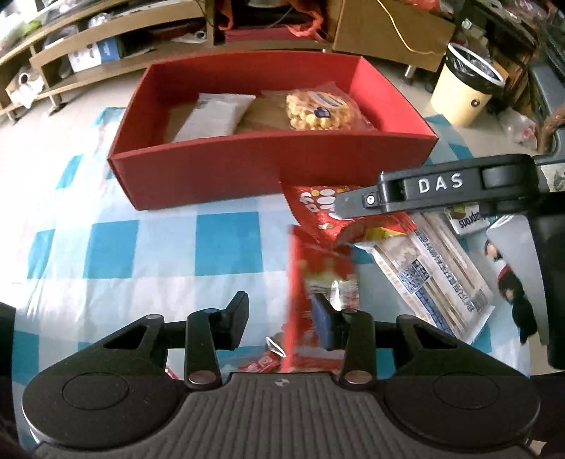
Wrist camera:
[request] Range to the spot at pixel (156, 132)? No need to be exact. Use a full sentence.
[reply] The distance between the lens and the spot at pixel (156, 132) is 26 centimetres.
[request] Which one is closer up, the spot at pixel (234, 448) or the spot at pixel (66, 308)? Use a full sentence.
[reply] Of the spot at pixel (234, 448) and the spot at pixel (66, 308), the camera is closer to the spot at pixel (234, 448).
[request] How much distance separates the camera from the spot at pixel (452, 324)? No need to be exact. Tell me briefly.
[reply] The spot at pixel (452, 324) sits 18 centimetres from the camera.
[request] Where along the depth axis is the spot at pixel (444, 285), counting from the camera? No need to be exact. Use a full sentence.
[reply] The spot at pixel (444, 285) has a depth from the camera of 19 centimetres.
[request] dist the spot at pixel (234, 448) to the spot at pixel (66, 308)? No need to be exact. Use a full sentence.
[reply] The 3D distance between the spot at pixel (234, 448) and the spot at pixel (66, 308) comes to 23 centimetres.
